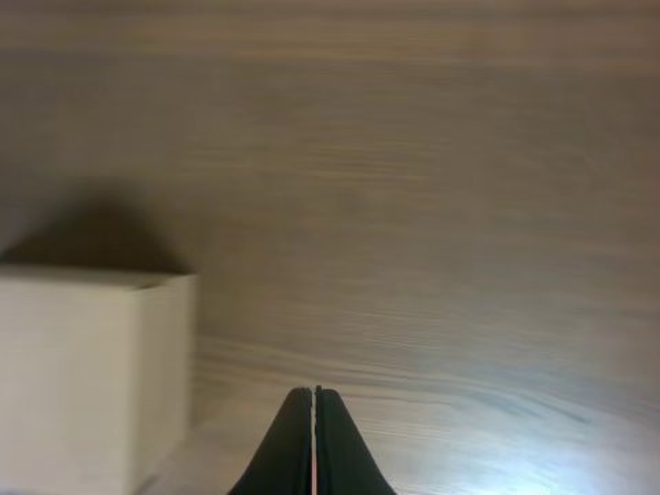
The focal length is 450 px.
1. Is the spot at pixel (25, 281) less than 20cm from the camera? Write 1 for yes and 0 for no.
0
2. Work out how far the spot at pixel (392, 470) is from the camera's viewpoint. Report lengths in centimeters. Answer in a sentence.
The spot at pixel (392, 470) is at a depth of 36.1cm.
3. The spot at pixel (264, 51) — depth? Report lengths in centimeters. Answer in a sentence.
The spot at pixel (264, 51) lies at roughly 36.9cm from the camera.
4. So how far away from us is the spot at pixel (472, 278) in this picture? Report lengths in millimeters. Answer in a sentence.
From the lens, the spot at pixel (472, 278) is about 358mm away.
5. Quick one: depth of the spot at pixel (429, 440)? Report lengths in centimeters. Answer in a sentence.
Looking through the camera, the spot at pixel (429, 440) is about 35.9cm away.
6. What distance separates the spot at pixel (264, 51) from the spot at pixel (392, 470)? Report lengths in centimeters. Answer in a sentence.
The straight-line distance between the spot at pixel (264, 51) and the spot at pixel (392, 470) is 36.0cm.
